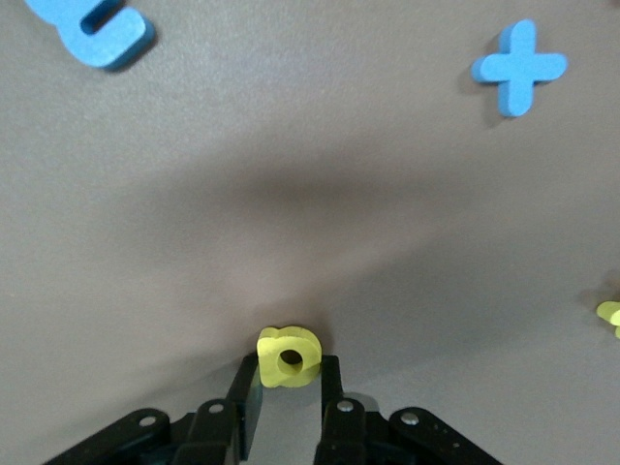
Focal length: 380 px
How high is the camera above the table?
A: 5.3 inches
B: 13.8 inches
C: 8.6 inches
A
